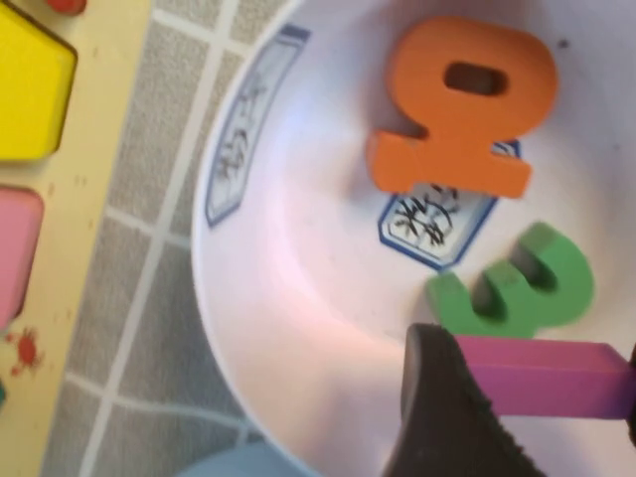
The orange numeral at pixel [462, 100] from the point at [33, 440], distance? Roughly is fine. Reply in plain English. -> The distance from the orange numeral at pixel [462, 100] to the point at [33, 440] is 133 millimeters.
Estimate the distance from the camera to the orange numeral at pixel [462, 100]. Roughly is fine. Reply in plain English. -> The depth of the orange numeral at pixel [462, 100] is 130 millimeters.
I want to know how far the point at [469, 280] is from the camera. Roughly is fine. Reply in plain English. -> From the viewpoint of this photo, the point at [469, 280] is 152 millimeters away.
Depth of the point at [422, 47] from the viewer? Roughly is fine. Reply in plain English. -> Seen from the camera, the point at [422, 47] lies at a depth of 127 millimeters.
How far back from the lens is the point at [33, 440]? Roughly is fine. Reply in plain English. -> The picture puts the point at [33, 440] at a depth of 154 millimeters.
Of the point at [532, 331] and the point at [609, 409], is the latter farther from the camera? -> No
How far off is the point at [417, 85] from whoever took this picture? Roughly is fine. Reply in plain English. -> The distance between the camera and the point at [417, 85] comes out to 129 millimeters.
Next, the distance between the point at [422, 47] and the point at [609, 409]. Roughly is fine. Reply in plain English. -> The straight-line distance between the point at [422, 47] and the point at [609, 409] is 81 millimeters.
